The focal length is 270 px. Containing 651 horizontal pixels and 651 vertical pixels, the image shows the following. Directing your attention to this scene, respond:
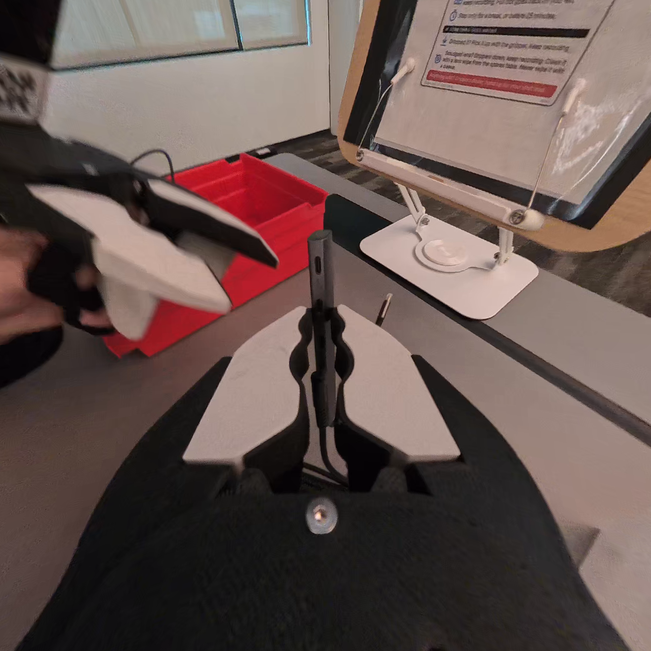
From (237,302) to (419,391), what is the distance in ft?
1.031

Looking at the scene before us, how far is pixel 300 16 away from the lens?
246.3cm

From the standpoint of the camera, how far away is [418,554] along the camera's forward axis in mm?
45

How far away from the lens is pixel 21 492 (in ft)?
0.764

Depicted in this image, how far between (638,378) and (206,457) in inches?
16.22

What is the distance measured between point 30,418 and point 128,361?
0.096 metres

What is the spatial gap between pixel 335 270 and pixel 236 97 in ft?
9.638

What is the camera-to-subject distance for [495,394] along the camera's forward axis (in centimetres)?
27.5

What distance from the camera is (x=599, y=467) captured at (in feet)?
0.753

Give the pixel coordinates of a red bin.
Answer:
(260, 218)

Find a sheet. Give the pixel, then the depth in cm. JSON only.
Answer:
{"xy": [493, 88], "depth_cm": 23.3}

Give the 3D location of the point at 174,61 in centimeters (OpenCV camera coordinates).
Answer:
(-114.6, -200.9, 207.6)

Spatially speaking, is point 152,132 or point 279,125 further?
point 279,125

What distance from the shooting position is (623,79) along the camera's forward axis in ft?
0.598

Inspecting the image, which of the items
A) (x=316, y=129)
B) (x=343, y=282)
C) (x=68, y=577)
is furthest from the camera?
(x=316, y=129)

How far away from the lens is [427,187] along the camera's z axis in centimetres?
27.5

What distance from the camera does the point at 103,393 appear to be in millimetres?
291

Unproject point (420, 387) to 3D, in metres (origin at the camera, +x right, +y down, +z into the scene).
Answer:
(0.029, 0.019, 0.083)

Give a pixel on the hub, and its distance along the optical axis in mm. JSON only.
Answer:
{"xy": [319, 260], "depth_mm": 124}

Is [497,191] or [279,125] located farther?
[279,125]
